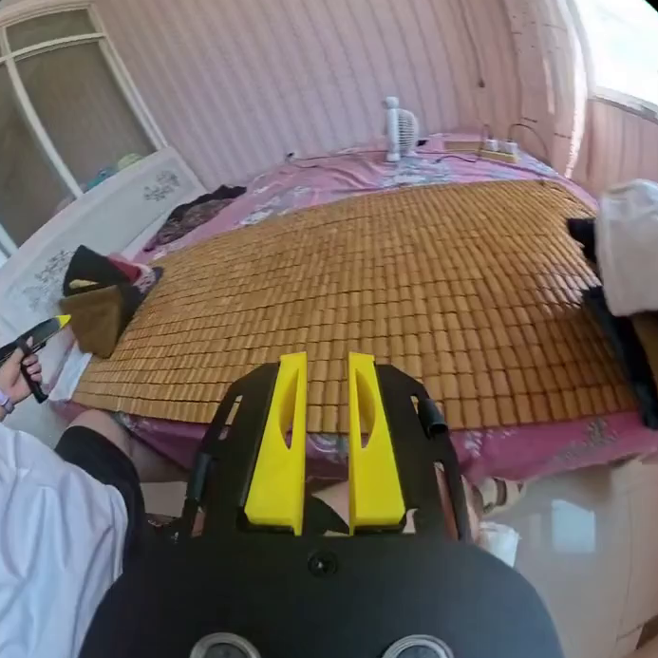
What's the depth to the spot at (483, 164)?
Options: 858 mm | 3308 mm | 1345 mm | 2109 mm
858 mm
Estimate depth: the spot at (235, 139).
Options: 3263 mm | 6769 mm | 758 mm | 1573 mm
1573 mm
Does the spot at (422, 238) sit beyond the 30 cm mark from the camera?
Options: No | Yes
Yes
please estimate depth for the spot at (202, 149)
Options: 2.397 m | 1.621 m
1.621 m
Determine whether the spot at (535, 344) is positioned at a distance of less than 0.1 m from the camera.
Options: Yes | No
No
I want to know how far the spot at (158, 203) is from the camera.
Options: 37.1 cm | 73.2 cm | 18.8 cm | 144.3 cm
144.3 cm
